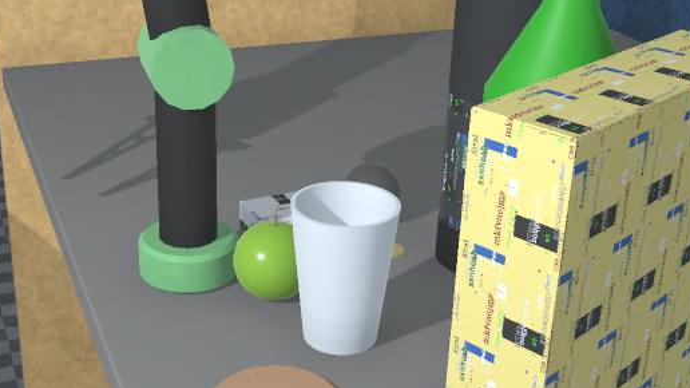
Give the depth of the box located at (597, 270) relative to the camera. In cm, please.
The box located at (597, 270) sits about 48.3cm away.
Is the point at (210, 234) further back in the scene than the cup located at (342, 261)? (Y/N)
Y
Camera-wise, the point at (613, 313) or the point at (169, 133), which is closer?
I'd say the point at (613, 313).
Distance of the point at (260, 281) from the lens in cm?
Somewhere near 81.1cm.
